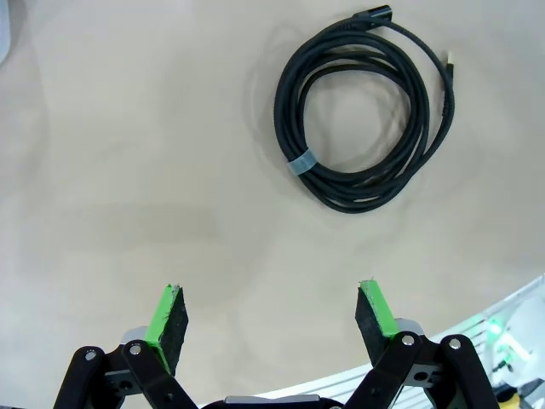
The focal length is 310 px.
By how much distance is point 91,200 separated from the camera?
20.5 cm

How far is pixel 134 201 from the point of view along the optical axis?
0.209 meters

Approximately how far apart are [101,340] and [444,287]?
0.317 m

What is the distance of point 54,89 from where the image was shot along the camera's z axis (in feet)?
0.605

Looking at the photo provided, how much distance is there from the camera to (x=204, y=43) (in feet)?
0.634

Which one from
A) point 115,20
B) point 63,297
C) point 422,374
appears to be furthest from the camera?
point 63,297

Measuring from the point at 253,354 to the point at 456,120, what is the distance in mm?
266

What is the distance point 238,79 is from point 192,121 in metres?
0.043

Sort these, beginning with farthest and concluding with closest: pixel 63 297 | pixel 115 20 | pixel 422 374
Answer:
pixel 63 297 > pixel 115 20 > pixel 422 374

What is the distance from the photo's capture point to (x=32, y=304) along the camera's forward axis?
21.4cm

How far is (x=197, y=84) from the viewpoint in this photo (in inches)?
7.83

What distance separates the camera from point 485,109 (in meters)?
0.225

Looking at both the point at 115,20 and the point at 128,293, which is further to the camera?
the point at 128,293

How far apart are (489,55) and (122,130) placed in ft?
1.079

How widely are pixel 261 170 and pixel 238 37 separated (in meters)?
0.098

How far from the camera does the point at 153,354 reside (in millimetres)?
90

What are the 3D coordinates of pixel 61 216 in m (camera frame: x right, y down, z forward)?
(-0.165, 0.005, 0.204)

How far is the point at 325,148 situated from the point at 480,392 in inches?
7.21

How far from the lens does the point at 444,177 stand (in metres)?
0.232

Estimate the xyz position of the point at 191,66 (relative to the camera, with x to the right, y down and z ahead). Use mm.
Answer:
(-56, -100, 196)

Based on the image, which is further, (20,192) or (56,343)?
(56,343)

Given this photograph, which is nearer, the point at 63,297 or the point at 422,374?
the point at 422,374

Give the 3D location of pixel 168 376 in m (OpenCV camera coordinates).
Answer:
(-0.031, 0.050, 0.080)
